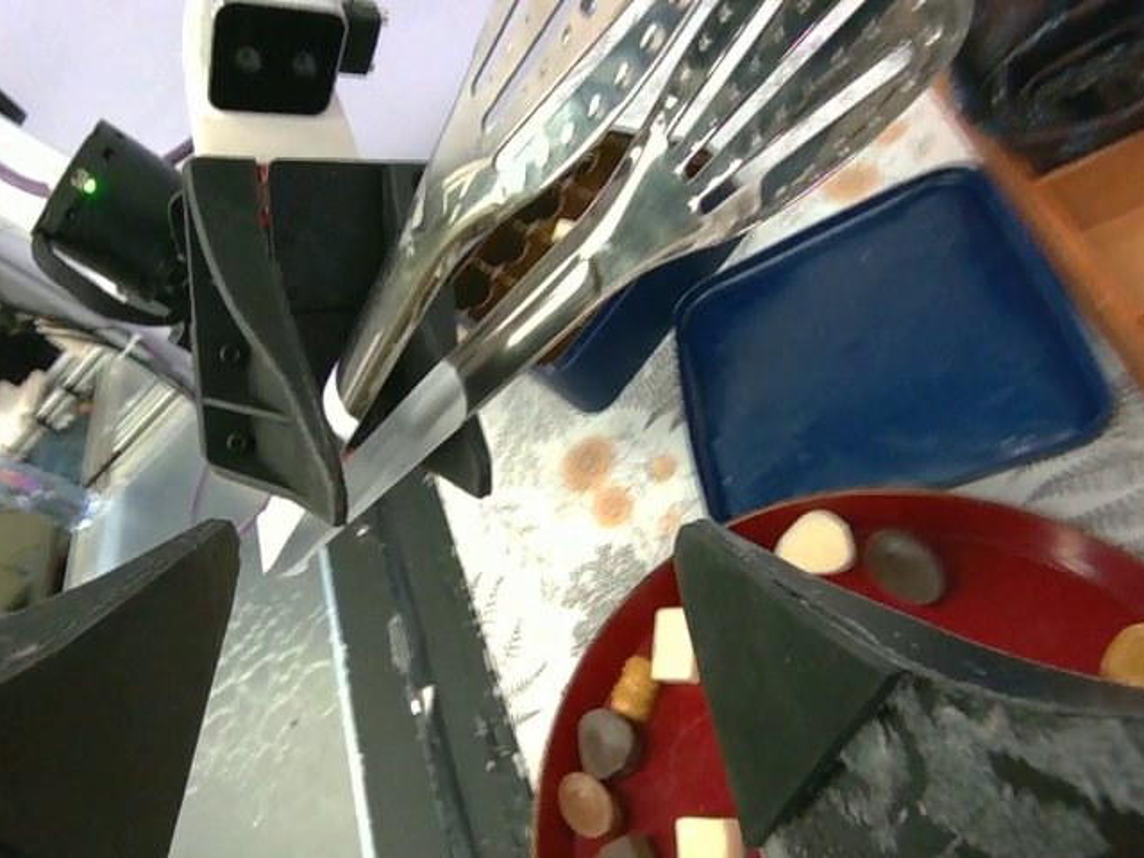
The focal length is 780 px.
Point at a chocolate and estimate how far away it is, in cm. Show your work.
Location: (608, 737)
Edge pixels: (602, 708), (616, 776)
Size in pixels = sqrt((616 - 602)^2 + (776 - 708)^2) = 69 px
Actual size ≈ 3.3 cm
Depth = focal length * actual size / size in pixels = 780 * 3.3 / 69 = 37.3 cm
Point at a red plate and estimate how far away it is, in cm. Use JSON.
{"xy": [1051, 590], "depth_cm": 31.0}
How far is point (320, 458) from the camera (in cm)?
20.7
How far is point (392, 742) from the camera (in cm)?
50.7
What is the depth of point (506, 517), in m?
0.537
